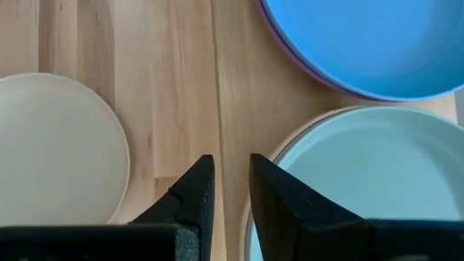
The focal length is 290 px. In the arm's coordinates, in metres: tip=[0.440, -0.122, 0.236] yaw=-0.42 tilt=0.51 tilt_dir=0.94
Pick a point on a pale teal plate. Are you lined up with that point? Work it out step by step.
Pale teal plate: pixel (388, 159)
Where the gripper would land: (192, 160)
Offset right in the picture ~ 0.127 m
Offset up in the picture ~ 0.003 m
Picture right, in the arm's axes = (cos(yaw), sin(yaw)) = (cos(-0.42), sin(-0.42)) = (0.913, -0.408)
Picture up, in the arm's axes = (-sin(yaw), cos(yaw)) = (0.408, 0.913)
Move = offset right * picture right + offset up * picture up = 0.127 * (0.913, -0.408) + 0.003 * (0.408, 0.913) = (0.117, -0.049) m
New position = tip + move = (0.440, -0.122) + (0.117, -0.049) = (0.557, -0.171) m
Distance to move = sqrt(0.117**2 + (-0.049)**2) = 0.127 m
Lined up (within 0.02 m)? 0.127 >= 0.02, so no
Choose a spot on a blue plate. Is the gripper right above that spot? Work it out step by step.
Blue plate: pixel (376, 19)
Where the gripper would land: (192, 160)
Offset right in the picture ~ 0.125 m
Offset up in the picture ~ 0.107 m
Picture right, in the arm's axes = (cos(yaw), sin(yaw)) = (cos(-0.42), sin(-0.42)) = (0.913, -0.408)
Picture up, in the arm's axes = (-sin(yaw), cos(yaw)) = (0.408, 0.913)
Move = offset right * picture right + offset up * picture up = 0.125 * (0.913, -0.408) + 0.107 * (0.408, 0.913) = (0.158, 0.047) m
New position = tip + move = (0.440, -0.122) + (0.158, 0.047) = (0.598, -0.075) m
Distance to move = sqrt(0.158**2 + 0.047**2) = 0.165 m
Lined up (within 0.02 m)? 0.165 >= 0.02, so no
